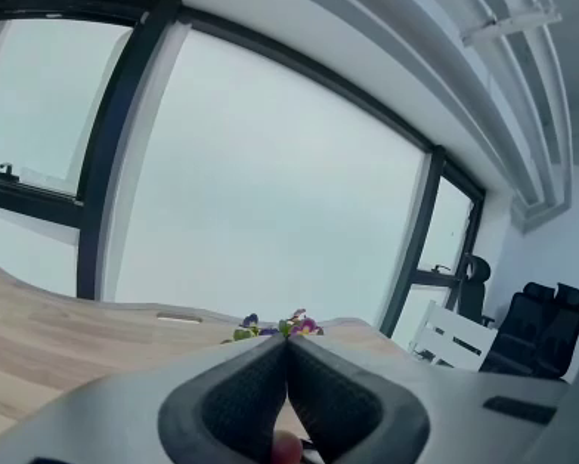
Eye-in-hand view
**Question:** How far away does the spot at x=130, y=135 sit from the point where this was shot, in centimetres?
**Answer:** Roughly 68.1 cm.

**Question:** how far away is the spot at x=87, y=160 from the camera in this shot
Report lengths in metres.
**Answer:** The spot at x=87, y=160 sits about 0.577 m away.

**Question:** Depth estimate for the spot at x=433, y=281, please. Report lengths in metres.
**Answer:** Looks like 1.562 m.

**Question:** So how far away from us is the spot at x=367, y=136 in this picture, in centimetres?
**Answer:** 111.7 cm or so.

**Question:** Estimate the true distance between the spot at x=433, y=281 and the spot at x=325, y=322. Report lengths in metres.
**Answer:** approx 1.281 m

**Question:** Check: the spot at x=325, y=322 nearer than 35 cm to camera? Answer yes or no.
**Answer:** no

